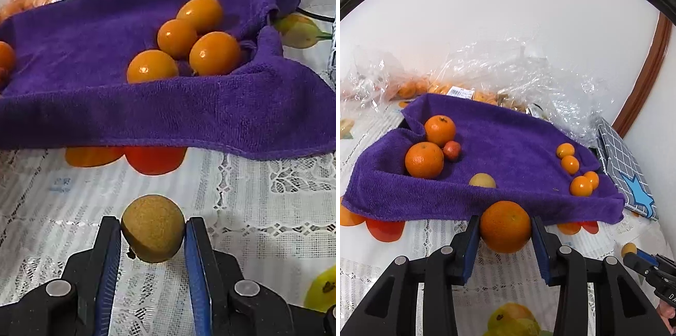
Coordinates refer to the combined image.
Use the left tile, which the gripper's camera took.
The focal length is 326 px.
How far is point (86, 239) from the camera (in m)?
0.159
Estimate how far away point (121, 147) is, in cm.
20.3
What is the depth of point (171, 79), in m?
0.169
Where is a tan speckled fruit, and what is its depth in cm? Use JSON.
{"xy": [153, 228], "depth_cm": 11.0}
